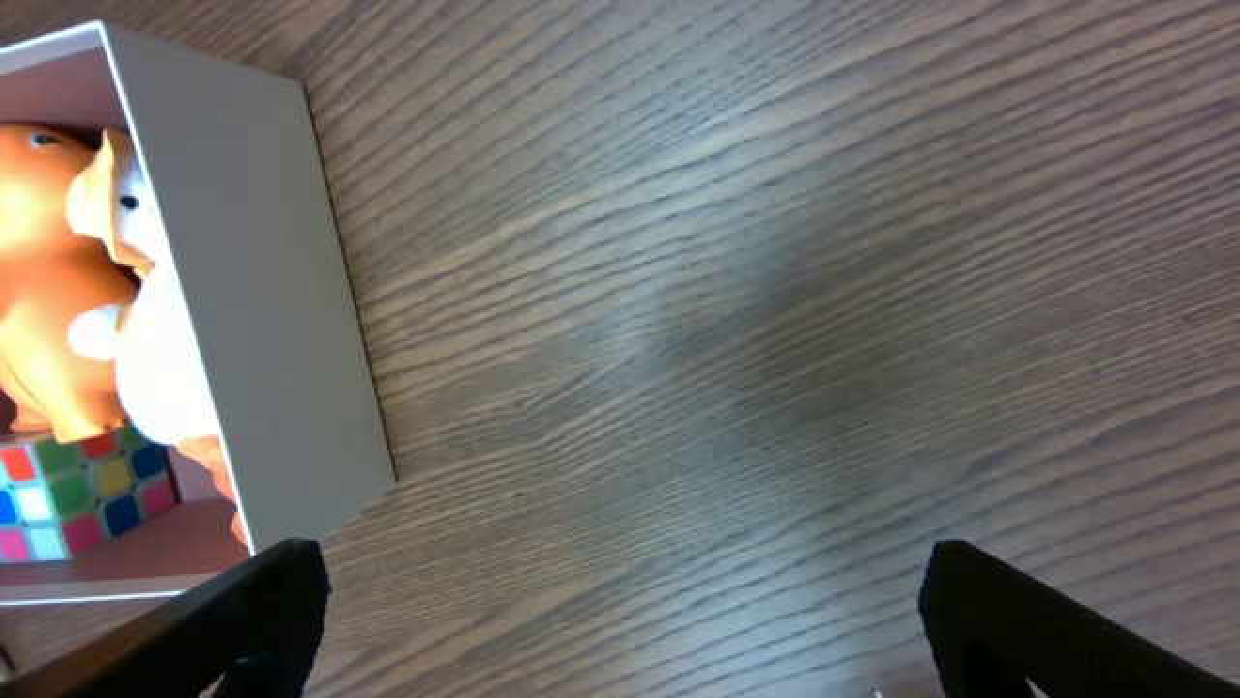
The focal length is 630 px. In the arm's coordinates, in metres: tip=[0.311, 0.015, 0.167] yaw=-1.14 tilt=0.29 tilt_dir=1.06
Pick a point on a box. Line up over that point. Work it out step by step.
Box: at (214, 115)
Spot straight below the gripper: (689, 349)
Error right in the picture ≈ -0.166 m
Error up in the picture ≈ 0.089 m
Picture right, in the arm's axes = (cos(yaw), sin(yaw)) = (cos(-1.14), sin(-1.14)) = (0.418, -0.909)
Picture up, in the arm's axes = (-sin(yaw), cos(yaw)) = (0.909, 0.418)
Move = error right × picture right + error up × picture up = -0.166 × (0.418, -0.909) + 0.089 × (0.909, 0.418) = (0.012, 0.188) m
New position = tip + move = (0.311, 0.015) + (0.012, 0.188) = (0.323, 0.203) m
Distance to move = √(0.012² + 0.188²) = 0.188 m
Already lined up (within 0.02 m)? 0.188 ≥ 0.02, so no
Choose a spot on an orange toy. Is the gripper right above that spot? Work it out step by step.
Orange toy: at (62, 280)
Spot straight below the gripper: (689, 349)
Error right in the picture ≈ -0.260 m
Error up in the picture ≈ 0.027 m
Picture right, in the arm's axes = (cos(yaw), sin(yaw)) = (cos(-1.14), sin(-1.14)) = (0.418, -0.909)
Picture up, in the arm's axes = (-sin(yaw), cos(yaw)) = (0.909, 0.418)
Move = error right × picture right + error up × picture up = -0.260 × (0.418, -0.909) + 0.027 × (0.909, 0.418) = (-0.084, 0.248) m
New position = tip + move = (0.311, 0.015) + (-0.084, 0.248) = (0.227, 0.263) m
Distance to move = √((-0.084)² + 0.248²) = 0.262 m
Lined up (within 0.02 m)? 0.262 ≥ 0.02, so no
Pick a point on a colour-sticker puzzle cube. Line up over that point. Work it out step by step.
Colour-sticker puzzle cube: at (84, 487)
Spot straight below the gripper: (689, 349)
Error right in the picture ≈ -0.273 m
Error up in the picture ≈ -0.069 m
Picture right, in the arm's axes = (cos(yaw), sin(yaw)) = (cos(-1.14), sin(-1.14)) = (0.418, -0.909)
Picture up, in the arm's axes = (-sin(yaw), cos(yaw)) = (0.909, 0.418)
Move = error right × picture right + error up × picture up = -0.273 × (0.418, -0.909) + (-0.069) × (0.909, 0.418) = (-0.177, 0.219) m
New position = tip + move = (0.311, 0.015) + (-0.177, 0.219) = (0.134, 0.234) m
Distance to move = √((-0.177)² + 0.219²) = 0.282 m
Already lined up (within 0.02 m)? 0.282 ≥ 0.02, so no
